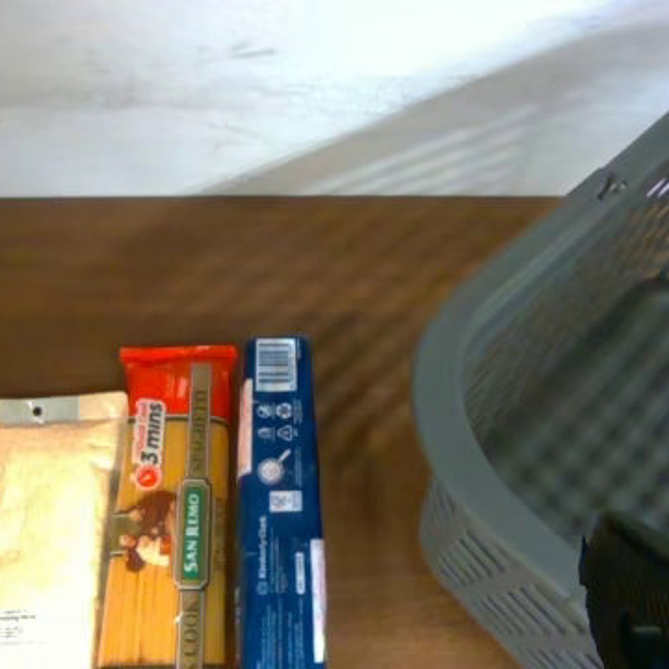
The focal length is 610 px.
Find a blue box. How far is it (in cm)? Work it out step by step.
Position in the image: (281, 547)
Edges: (238, 503), (318, 503)
Size in pixels = 318 - 238 = 80 px
Actual size ≈ 5.5 cm
Distance from the camera = focal length * actual size / size in pixels = 610 * 5.5 / 80 = 41.9 cm
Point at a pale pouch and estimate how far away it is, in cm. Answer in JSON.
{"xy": [30, 452], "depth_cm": 48.8}
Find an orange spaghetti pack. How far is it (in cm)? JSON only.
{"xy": [166, 526], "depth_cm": 44.7}
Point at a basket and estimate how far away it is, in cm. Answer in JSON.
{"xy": [649, 370], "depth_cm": 51.9}
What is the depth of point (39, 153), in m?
0.61
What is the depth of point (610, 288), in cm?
50.0
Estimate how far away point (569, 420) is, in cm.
49.7
